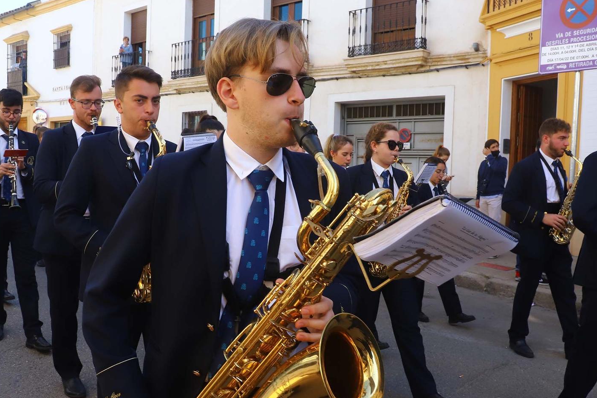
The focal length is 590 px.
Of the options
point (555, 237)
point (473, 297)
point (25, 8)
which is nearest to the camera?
point (555, 237)

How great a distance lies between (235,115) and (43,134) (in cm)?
269

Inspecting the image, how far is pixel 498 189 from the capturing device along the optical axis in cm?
996

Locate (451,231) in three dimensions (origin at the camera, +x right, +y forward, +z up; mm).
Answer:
(400, 1559, -86)

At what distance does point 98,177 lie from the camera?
10.1 feet

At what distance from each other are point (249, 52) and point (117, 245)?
669mm

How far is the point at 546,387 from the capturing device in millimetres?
4338

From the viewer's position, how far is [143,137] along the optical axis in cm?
330

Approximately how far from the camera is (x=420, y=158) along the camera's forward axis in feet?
40.7

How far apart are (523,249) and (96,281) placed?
4169 mm

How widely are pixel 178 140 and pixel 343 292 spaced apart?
1644cm

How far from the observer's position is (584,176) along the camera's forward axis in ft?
12.1

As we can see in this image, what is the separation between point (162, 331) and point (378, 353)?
0.61 metres

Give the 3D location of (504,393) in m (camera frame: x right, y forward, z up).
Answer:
(1.46, 4.20, -1.38)

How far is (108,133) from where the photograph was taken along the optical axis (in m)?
3.20

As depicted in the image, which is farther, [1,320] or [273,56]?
[1,320]

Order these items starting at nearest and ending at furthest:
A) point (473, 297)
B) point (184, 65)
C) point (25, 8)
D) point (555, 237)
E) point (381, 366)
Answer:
point (381, 366)
point (555, 237)
point (473, 297)
point (184, 65)
point (25, 8)

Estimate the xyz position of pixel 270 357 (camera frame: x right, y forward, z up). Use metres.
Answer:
(-0.08, 1.57, -0.43)

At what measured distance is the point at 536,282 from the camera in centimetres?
502

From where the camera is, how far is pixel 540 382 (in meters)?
4.43

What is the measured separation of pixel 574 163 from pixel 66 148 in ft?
18.6

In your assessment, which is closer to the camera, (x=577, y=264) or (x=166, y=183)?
(x=166, y=183)

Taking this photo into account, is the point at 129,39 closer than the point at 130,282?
No
